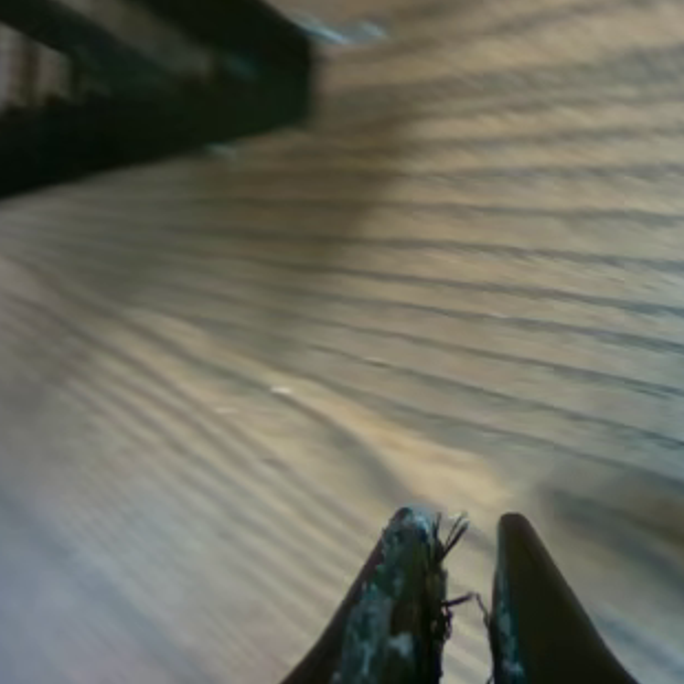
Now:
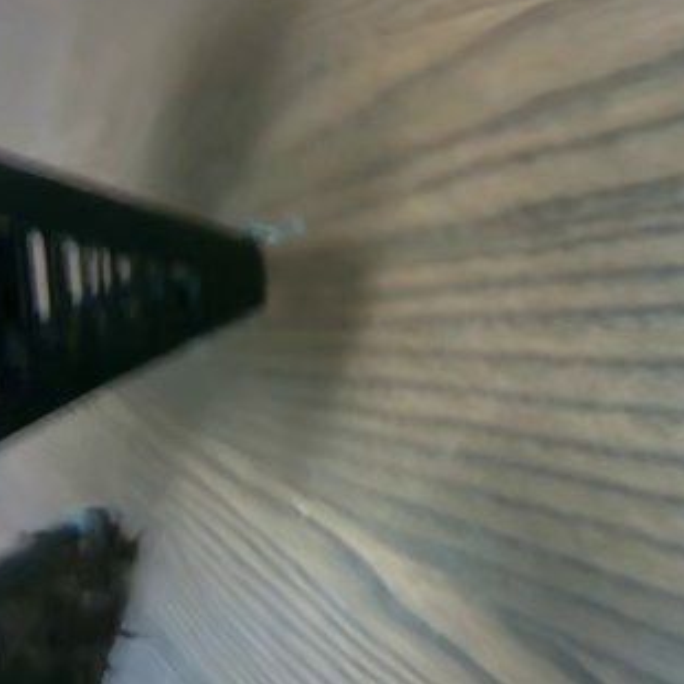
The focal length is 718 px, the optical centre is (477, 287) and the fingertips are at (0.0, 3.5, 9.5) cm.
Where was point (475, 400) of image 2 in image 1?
[539, 263]
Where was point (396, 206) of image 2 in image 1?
[455, 49]
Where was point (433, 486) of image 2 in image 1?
[468, 357]
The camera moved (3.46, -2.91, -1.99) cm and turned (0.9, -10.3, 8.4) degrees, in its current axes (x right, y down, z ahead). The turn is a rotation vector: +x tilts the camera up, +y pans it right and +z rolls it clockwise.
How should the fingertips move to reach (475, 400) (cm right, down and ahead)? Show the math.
In image 1: (539, 263)
Lens distortion: small
Corrected for the turn = (539, 263) rotated by (-0.9, 10.3, -8.4) degrees = (668, 255)
Disparity in x = 668 - 475 = 193 px
Pixels from centre = 668 - 477 = 191 px
Depth = (focal length * move right - pixels from centre * move ahead) / disparity = (718 * 3.46 - 191 * (-1.99)) / 193 = (2484.28 - (-380.09)) / 193 = 2864.37 / 193 = 14.8 cm
Right of the camera = (x - centre x) * depth / focal length = (475 - 477) * 14.8 / 718 = 0.0 cm
Down from the camera = (y - centre y) * depth / focal length = (400 - 287) * 14.8 / 718 = 2.3 cm
Offset = (right, down, depth) - fingertips = (0.0, 2.3, 14.8) - (0.0, 3.5, 9.5) = (0.0, -1.2, 5.3) cm
Would the fingertips close on that exact spot? no
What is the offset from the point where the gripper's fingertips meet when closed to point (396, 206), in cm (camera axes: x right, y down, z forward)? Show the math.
In image 1: (455, 49)
Lens distortion: small
Corrected for the turn = (455, 49) rotated by (-0.9, 10.3, -8.4) degrees = (550, 56)
Disparity in x = 550 - 396 = 154 px
Pixels from centre = 550 - 477 = 73 px
Depth = (focal length * move right - pixels from centre * move ahead) / disparity = (718 * 3.46 - 73 * (-1.99)) / 154 = (2484.28 - (-145.27)) / 154 = 2629.55 / 154 = 17.1 cm
Right of the camera = (x - centre x) * depth / focal length = (396 - 477) * 17.1 / 718 = -1.9 cm
Down from the camera = (y - centre y) * depth / focal length = (206 - 287) * 17.1 / 718 = -1.9 cm
Offset = (right, down, depth) - fingertips = (-1.9, -1.9, 17.1) - (0.0, 3.5, 9.5) = (-1.9, -5.4, 7.6) cm
Would the fingertips close on that exact spot? no
